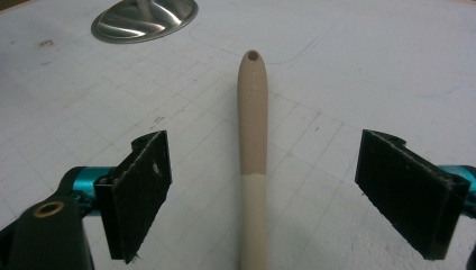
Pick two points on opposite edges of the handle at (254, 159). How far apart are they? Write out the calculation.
Real size ≈ 1.7 cm
Edges: (240, 159), (266, 159)
Size in pixels = 266 − 240 = 26 px
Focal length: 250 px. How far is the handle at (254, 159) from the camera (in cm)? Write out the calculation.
Distance = focal length × real size ÷ size in pixels = 250 × 1.7 ÷ 26 = 16.3 cm
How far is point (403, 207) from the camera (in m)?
0.073
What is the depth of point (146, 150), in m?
0.081
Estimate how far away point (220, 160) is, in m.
0.173
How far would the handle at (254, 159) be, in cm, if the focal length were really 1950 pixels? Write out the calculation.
Distance = focal length × real size ÷ size in pixels = 1950 × 1.7 ÷ 26 = 127.5 cm
